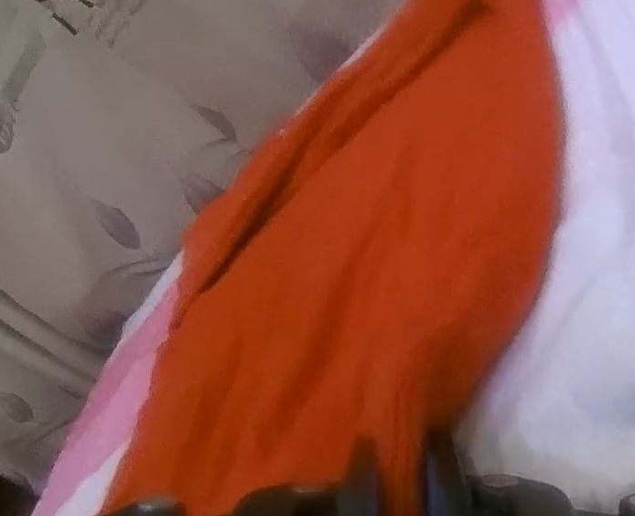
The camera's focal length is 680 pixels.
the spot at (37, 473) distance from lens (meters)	1.229
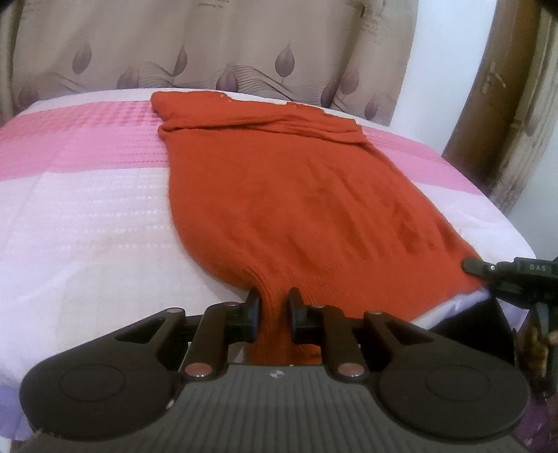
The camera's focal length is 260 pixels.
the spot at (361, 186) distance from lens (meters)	0.310
